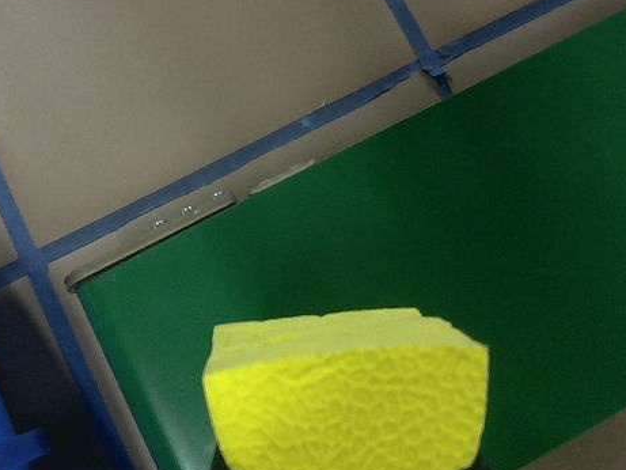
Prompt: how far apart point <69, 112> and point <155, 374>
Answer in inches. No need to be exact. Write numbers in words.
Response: seven inches

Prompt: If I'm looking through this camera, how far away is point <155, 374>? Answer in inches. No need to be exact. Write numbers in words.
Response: ten inches

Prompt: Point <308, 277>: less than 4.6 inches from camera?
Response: nope

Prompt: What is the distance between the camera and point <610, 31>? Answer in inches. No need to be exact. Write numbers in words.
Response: eleven inches

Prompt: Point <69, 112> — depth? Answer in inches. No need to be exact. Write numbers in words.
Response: fourteen inches

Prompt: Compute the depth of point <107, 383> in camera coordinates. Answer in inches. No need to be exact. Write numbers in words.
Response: thirteen inches

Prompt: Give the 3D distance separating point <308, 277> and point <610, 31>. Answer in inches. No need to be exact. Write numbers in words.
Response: seven inches

